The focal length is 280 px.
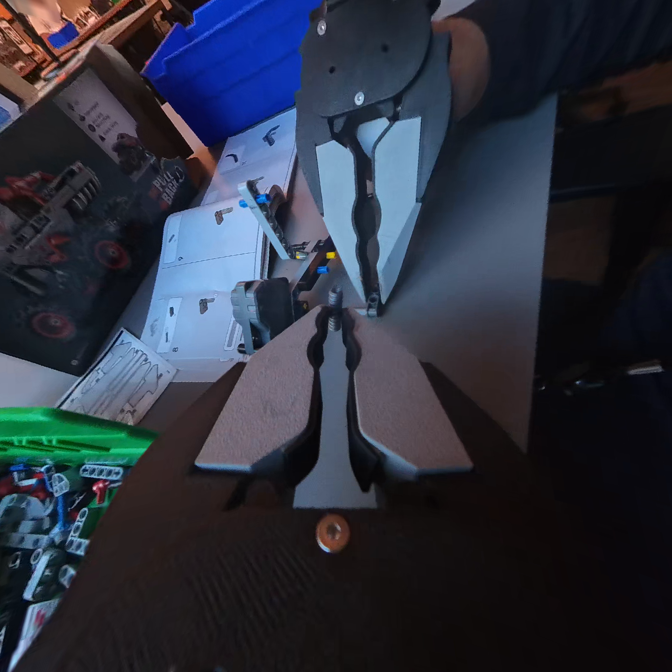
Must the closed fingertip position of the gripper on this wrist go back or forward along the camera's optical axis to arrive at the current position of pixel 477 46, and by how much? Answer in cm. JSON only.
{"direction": "forward", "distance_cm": 2.7}

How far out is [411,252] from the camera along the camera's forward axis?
20.9 cm

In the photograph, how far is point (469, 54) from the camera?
0.18 m

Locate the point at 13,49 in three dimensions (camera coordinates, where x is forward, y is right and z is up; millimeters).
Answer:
(3330, -3805, 3383)

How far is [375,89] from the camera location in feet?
0.48

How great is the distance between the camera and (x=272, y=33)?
13.07 inches

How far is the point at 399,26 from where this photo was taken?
136mm

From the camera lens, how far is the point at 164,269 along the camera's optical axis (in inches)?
11.28

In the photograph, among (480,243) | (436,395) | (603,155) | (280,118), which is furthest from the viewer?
(280,118)

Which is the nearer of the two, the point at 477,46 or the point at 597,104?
the point at 477,46

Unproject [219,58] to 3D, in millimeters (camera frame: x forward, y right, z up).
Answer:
(348, -143, 342)

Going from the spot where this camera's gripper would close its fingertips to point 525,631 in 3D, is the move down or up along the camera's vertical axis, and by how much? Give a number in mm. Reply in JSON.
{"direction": "down", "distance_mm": 57}

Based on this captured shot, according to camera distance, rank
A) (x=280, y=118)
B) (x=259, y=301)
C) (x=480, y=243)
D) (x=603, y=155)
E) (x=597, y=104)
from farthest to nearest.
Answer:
(x=597, y=104), (x=280, y=118), (x=603, y=155), (x=480, y=243), (x=259, y=301)

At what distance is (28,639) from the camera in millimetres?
151

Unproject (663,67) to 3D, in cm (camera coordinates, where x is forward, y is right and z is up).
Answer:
(101.8, 118.2, 97.0)

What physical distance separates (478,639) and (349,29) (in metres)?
0.23

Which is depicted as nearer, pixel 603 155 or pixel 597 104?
pixel 603 155

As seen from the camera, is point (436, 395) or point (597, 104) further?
point (597, 104)

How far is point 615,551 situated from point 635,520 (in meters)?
0.02

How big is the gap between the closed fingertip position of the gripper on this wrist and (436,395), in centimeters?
8.2

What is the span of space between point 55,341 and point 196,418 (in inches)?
11.01

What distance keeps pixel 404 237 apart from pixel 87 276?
0.30 meters

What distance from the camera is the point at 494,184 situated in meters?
0.21

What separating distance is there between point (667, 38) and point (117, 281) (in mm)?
498

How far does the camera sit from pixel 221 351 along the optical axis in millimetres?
226

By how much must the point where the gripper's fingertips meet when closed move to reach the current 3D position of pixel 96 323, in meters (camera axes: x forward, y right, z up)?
(0.129, -0.239, -0.003)
